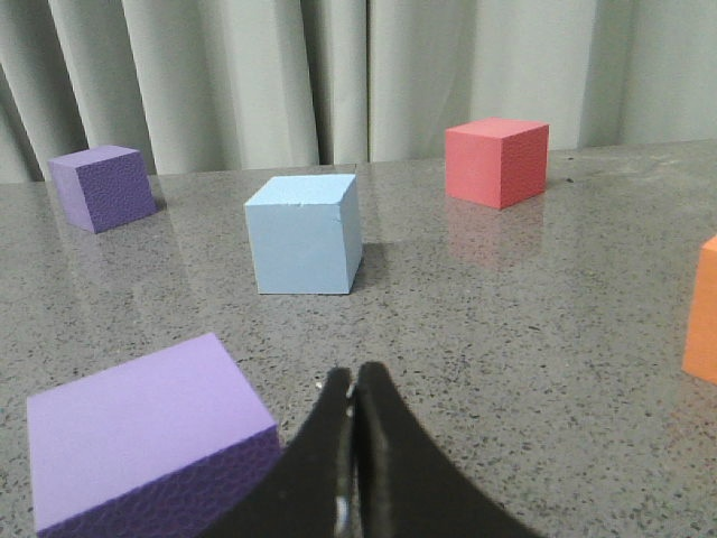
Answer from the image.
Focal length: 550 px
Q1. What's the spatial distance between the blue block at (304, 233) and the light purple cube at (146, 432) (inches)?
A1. 7.5 in

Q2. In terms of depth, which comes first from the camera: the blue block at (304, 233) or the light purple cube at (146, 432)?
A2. The light purple cube

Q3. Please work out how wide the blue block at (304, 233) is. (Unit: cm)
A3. 7.6 cm

